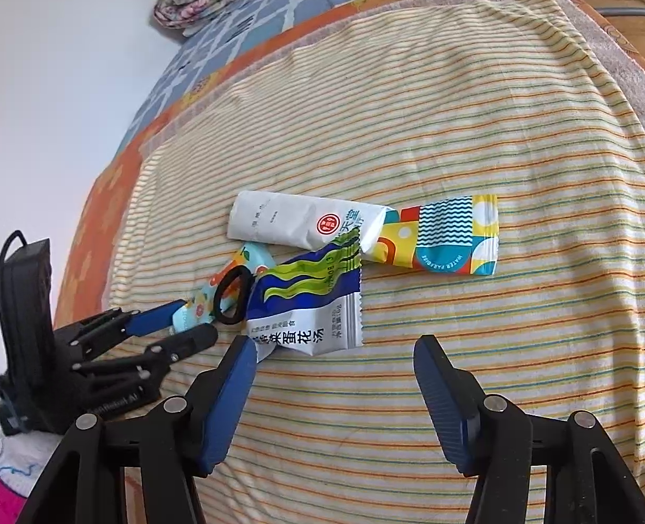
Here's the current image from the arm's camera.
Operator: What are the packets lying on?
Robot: The packets are lying on a striped cloth.
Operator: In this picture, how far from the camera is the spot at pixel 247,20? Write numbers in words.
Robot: sixty-seven centimetres
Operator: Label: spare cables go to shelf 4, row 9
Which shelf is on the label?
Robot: Shelf 4
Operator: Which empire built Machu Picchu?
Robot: The Inca Empire
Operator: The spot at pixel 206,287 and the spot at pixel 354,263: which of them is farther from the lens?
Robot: the spot at pixel 206,287
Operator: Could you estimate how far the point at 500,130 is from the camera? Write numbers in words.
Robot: seventeen centimetres
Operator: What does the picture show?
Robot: Black robot grippers are near some colorful snack-like packets and a black ring on a striped cloth.
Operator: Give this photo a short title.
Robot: Grippers Near Colorful Packets
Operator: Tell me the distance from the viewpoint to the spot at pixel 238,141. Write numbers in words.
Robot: thirty-one centimetres
